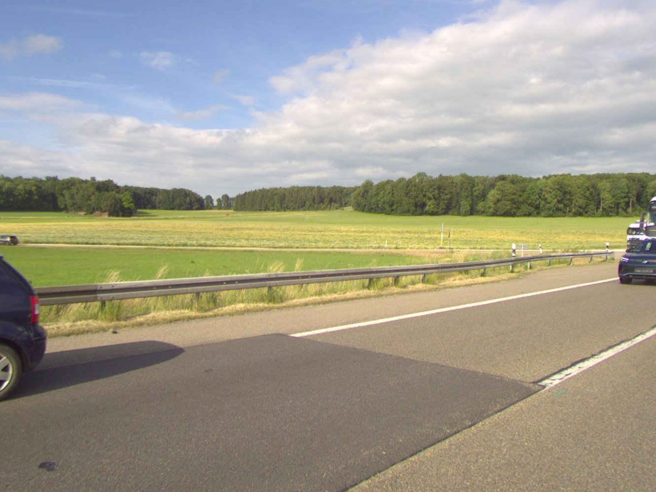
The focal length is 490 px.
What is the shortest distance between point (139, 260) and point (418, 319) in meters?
43.9

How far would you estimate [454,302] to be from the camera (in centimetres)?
1250

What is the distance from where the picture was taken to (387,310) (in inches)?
428

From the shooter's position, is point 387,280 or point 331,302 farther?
point 387,280

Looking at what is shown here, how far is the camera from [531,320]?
9682 millimetres

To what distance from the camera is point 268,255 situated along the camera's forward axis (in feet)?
191

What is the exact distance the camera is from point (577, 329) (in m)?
8.78

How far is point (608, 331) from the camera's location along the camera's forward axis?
28.1 feet

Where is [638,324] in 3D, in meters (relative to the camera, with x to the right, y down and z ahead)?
(5.62, 1.36, 9.52)

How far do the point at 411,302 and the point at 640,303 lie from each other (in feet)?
18.1

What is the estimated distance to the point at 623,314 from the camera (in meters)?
10.5

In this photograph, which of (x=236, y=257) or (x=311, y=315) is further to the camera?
(x=236, y=257)

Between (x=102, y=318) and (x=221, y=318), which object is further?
(x=221, y=318)

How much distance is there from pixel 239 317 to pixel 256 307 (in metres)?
1.21

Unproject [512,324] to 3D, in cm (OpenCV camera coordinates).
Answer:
(332, 136, 927)

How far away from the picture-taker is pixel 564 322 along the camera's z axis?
9438mm

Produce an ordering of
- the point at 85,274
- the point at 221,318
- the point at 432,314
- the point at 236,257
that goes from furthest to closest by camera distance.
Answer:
the point at 236,257 → the point at 85,274 → the point at 432,314 → the point at 221,318

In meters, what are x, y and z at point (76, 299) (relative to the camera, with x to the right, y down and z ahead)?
(-4.36, 0.89, 8.19)

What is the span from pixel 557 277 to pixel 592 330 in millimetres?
13111

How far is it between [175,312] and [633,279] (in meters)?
16.8

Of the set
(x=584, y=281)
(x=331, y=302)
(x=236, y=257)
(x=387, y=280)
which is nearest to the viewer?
(x=331, y=302)

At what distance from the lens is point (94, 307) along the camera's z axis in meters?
8.66

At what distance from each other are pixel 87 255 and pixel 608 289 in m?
52.3
